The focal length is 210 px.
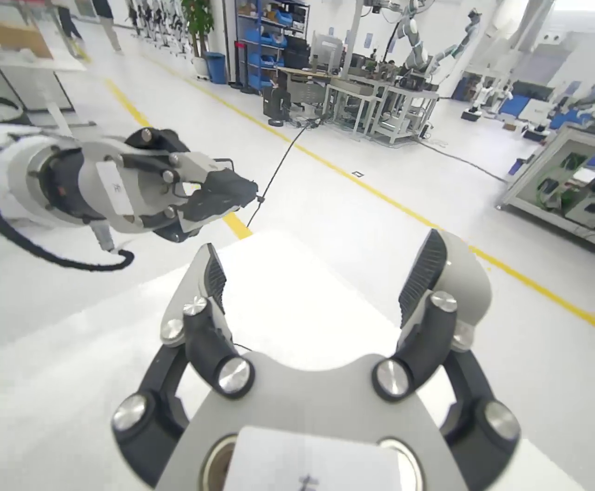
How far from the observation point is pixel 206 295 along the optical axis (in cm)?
8.6

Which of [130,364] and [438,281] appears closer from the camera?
[438,281]

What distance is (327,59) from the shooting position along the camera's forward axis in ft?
11.778

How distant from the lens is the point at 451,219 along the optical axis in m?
2.192

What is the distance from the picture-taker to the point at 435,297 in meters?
0.075

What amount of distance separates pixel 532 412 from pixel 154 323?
1.650m

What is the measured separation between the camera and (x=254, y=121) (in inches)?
134.85

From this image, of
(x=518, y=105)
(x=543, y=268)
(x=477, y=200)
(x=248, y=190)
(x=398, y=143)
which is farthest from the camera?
(x=518, y=105)

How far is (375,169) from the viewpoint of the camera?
9.276ft

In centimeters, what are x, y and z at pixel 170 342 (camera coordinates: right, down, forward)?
(-5.1, 4.0, 7.3)

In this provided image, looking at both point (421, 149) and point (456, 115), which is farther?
point (456, 115)

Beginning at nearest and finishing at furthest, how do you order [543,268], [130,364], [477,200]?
1. [130,364]
2. [543,268]
3. [477,200]

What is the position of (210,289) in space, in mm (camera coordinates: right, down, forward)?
(-47, 27, 92)

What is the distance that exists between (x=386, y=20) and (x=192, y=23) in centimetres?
367.1

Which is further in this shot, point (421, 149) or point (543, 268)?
point (421, 149)

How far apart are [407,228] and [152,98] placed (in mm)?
4180

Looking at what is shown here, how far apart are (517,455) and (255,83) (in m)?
5.634

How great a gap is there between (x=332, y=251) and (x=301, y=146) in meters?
1.988

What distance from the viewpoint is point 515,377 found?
3.630ft

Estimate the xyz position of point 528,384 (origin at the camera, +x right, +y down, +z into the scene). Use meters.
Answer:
(1.125, 0.817, 1.089)

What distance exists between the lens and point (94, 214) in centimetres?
17.8

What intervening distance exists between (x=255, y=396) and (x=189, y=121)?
3.707 meters

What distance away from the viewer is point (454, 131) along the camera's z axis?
4887 mm
